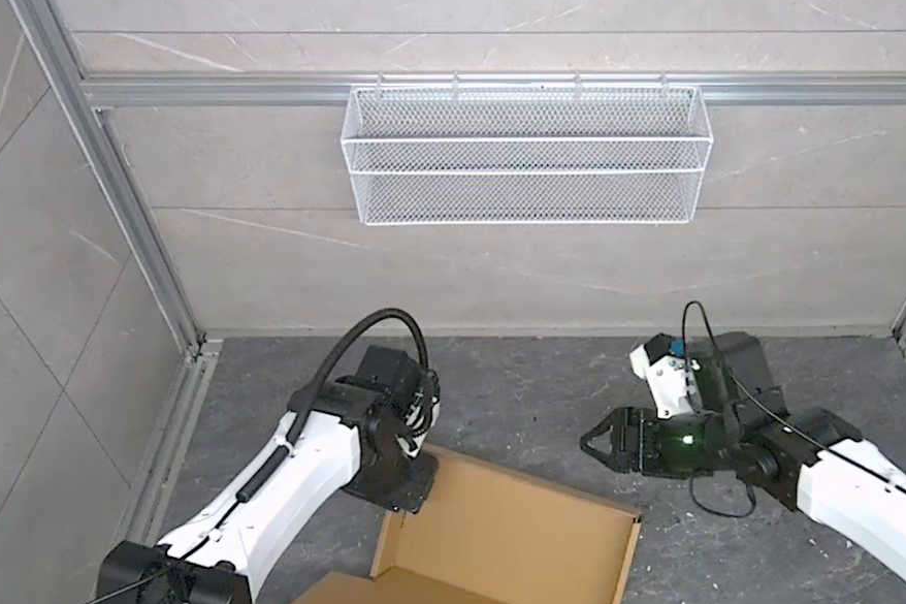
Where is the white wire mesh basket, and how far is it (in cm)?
(413, 153), 91.9 cm
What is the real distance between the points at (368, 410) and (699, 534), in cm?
54.2
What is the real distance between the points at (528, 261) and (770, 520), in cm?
51.7
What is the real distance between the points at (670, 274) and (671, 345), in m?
0.439
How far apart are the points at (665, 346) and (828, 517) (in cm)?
25.7
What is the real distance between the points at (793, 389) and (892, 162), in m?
0.349
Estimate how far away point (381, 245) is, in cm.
114.2
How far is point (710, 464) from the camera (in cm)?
71.6
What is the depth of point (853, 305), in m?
1.245
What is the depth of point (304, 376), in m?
1.179
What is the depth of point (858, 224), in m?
1.118
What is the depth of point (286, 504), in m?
0.544
